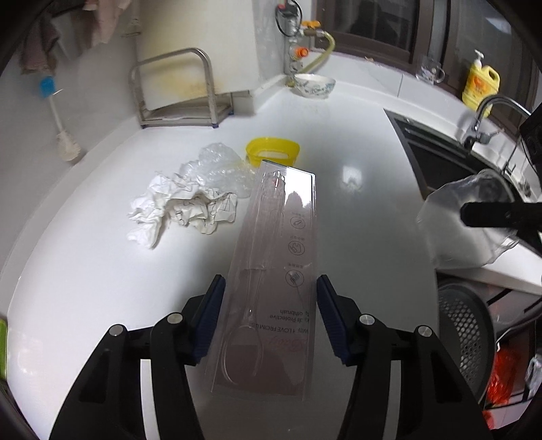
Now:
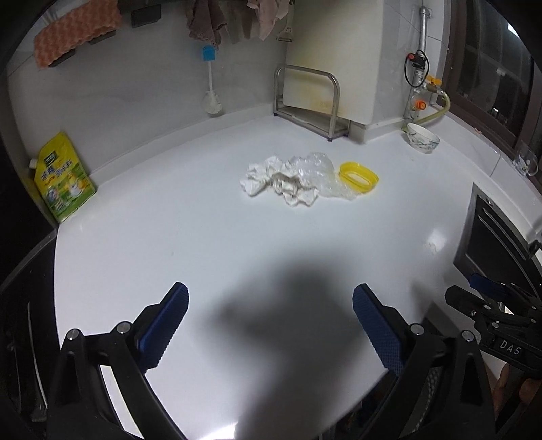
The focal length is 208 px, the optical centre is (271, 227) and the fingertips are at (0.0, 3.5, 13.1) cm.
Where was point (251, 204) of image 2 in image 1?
[155, 257]
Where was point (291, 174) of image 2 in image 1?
[189, 193]
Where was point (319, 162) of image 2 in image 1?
[219, 156]
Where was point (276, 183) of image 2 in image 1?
[174, 214]
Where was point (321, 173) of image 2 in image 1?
[228, 170]
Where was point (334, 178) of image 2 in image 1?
[246, 168]
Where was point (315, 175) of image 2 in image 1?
[221, 177]
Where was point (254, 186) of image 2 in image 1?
[148, 233]
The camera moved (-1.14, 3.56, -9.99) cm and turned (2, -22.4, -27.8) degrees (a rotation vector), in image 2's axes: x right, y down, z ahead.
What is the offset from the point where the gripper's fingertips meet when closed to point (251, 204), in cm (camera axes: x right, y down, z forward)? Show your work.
Same point in image 1: (155, 257)
Lens distortion: noticeable, but triangulation still works here
Without the rotation = (155, 257) rotated by (-2, 22.4, 27.8) degrees = (242, 227)
Parallax in y = 227 - 204 = 23 px
Pixels from centre = 227 - 227 = 0 px
Depth = (focal length · move down - pixels from centre · move ahead) / parallax = (208 · 3.56 - 0 · (-9.99)) / 23 = (740.48 - 0) / 23 = 740.48 / 23 = 32.2 cm
Right of the camera = (x - centre x) · depth / focal length = (251 - 271) · 32.2 / 208 = -3.1 cm
Down from the camera = (y - centre y) · depth / focal length = (204 - 227) · 32.2 / 208 = -3.6 cm
Offset = (right, down, depth) - fingertips = (-3.1, -3.6, 32.2) - (0.0, 3.5, 13.1) = (-3.1, -7.1, 19.1) cm
Between the fingers? no
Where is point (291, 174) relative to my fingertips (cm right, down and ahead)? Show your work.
Same point in image 1: (189, 193)
Lens distortion: too large to triangulate
Depth by eye ≈ 28.9 cm
Right of the camera = (x - centre x) · depth / focal length = (291 - 271) · 28.9 / 208 = 2.8 cm
Down from the camera = (y - centre y) · depth / focal length = (174 - 227) · 28.9 / 208 = -7.4 cm
Offset = (right, down, depth) - fingertips = (2.8, -7.4, 28.9) - (0.0, 3.5, 13.1) = (2.8, -10.9, 15.8) cm
Between the fingers? no
